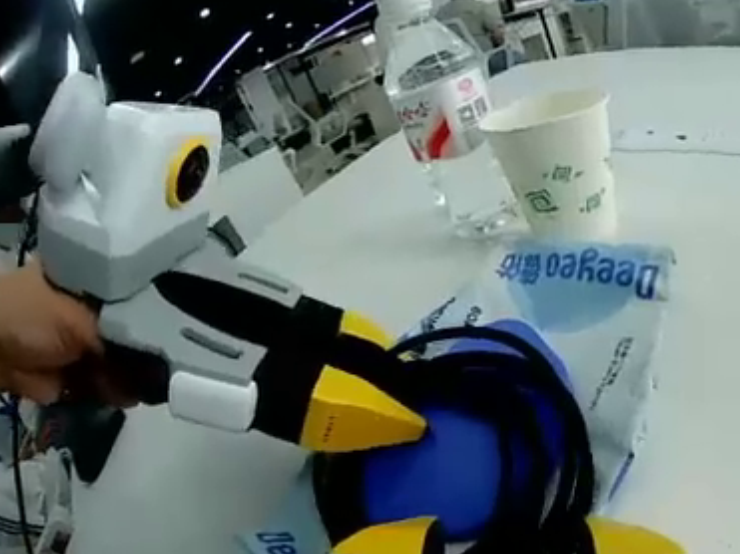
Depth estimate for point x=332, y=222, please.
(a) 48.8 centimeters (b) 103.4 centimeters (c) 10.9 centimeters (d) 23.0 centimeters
(a) 48.8 centimeters
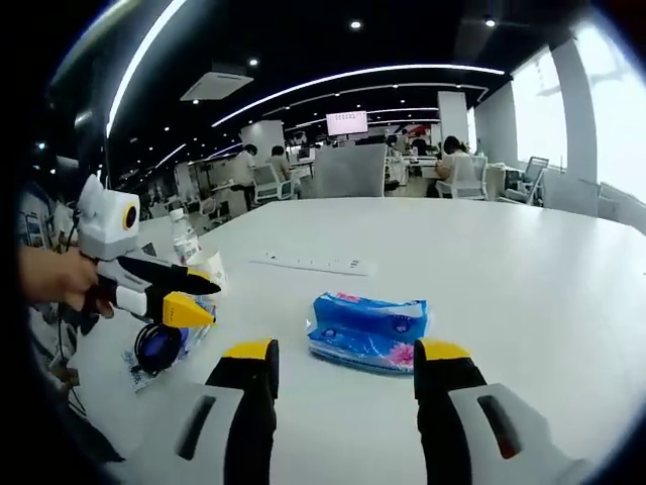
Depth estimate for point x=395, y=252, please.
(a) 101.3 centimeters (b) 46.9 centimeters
(b) 46.9 centimeters
